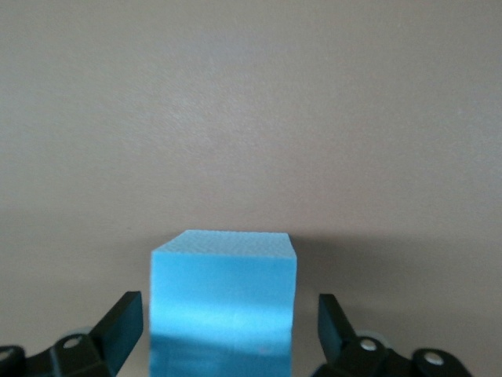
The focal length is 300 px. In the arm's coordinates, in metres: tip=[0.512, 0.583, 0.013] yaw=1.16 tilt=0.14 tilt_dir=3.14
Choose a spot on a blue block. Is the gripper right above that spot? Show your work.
Blue block: pixel (223, 303)
Going straight down, the gripper lands at: (233, 300)
Gap right in the image ≈ 0.001 m
Gap up in the image ≈ 0.012 m
Image right, in the arm's axes = (cos(yaw), sin(yaw)) = (cos(1.16), sin(1.16)) = (0.399, 0.917)
Image up, in the arm's axes = (-sin(yaw), cos(yaw)) = (-0.917, 0.399)
Move = gap right × image right + gap up × image up = 0.001 × (0.399, 0.917) + 0.012 × (-0.917, 0.399) = (-0.011, 0.006) m
Target = tip + move = (0.512, 0.583) + (-0.011, 0.006) = (0.501, 0.589) m
Length of the move = √((-0.011)² + 0.006²) = 0.013 m
Lined up (within 0.02 m)? 0.013 < 0.02, so yes
